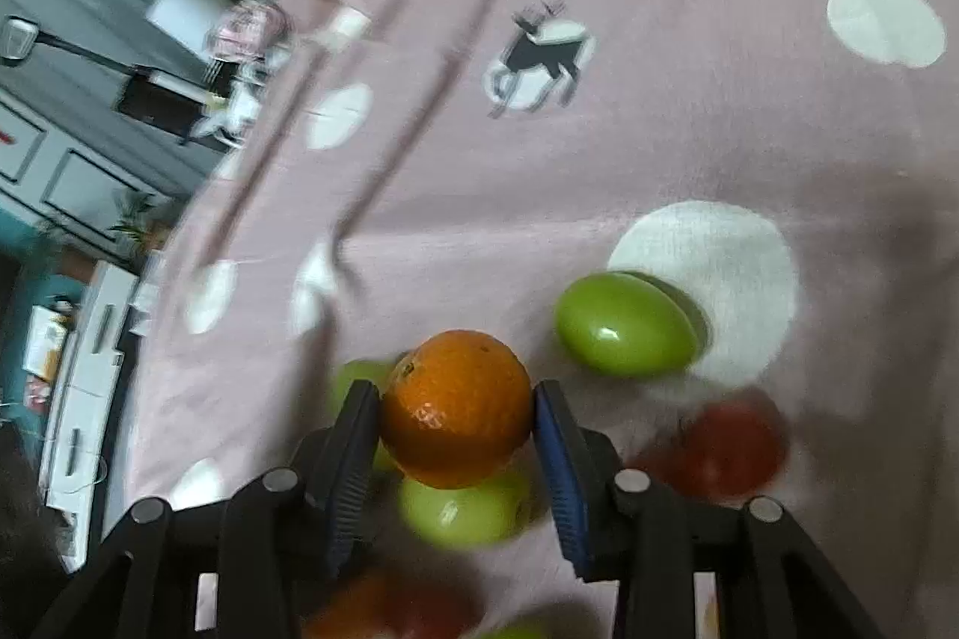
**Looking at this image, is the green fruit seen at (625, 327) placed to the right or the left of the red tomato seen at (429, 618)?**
Right

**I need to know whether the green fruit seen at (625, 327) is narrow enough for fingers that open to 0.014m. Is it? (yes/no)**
No

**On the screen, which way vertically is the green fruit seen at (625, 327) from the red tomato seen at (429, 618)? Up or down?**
Up

